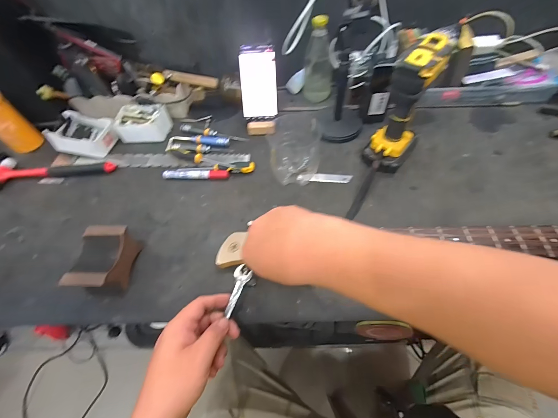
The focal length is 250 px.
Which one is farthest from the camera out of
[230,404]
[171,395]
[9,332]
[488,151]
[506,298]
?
[9,332]

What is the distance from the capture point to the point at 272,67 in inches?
21.46

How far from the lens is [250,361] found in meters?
0.554

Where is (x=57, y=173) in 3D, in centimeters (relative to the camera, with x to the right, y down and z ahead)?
(-47.2, -7.6, 54.4)

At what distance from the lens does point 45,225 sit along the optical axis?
49.0 cm

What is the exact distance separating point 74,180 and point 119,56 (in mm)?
285

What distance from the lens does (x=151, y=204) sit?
0.488 m

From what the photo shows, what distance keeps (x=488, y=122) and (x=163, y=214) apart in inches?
28.10

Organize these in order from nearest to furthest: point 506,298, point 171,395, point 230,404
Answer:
point 506,298
point 171,395
point 230,404

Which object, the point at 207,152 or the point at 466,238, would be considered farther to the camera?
the point at 207,152

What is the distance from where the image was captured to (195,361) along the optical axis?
28.4cm

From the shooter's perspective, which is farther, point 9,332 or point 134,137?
point 9,332

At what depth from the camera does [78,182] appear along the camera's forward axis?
0.527 m

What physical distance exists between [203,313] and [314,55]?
56.6 cm

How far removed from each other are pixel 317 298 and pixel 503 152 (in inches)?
19.45

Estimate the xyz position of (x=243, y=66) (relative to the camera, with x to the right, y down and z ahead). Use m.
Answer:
(-0.077, -0.306, 0.547)

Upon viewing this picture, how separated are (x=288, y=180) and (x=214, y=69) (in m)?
0.365

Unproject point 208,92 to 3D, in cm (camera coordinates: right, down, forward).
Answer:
(-18.7, -30.8, 67.4)

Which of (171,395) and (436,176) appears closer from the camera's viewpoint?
(171,395)

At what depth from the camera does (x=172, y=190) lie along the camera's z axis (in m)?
0.504

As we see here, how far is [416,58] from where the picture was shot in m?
0.350

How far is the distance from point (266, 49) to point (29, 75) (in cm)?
49.7

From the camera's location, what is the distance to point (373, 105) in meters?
0.553
